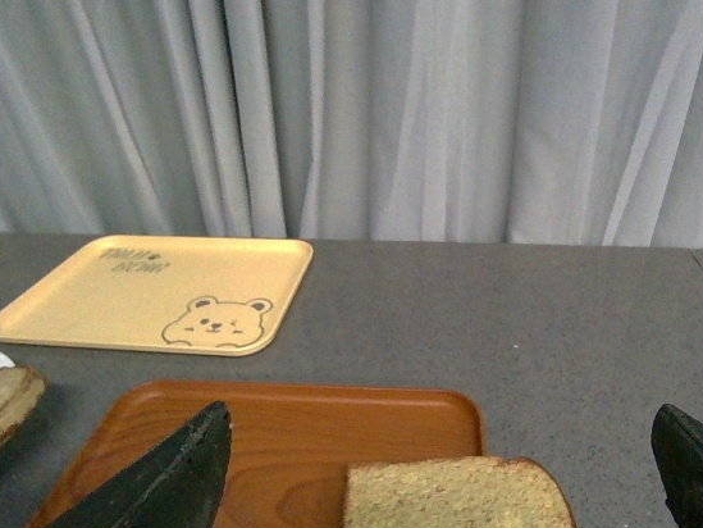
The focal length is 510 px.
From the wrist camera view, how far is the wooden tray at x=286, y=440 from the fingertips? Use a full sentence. Measured from the fingertips, the wooden tray at x=286, y=440 is 33.0 centimetres away.
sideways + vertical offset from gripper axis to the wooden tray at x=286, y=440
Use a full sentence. In gripper coordinates, pointing the fingers straight at the wooden tray at x=286, y=440 calls for a shift of 9.9 centimetres left and 22.6 centimetres down.
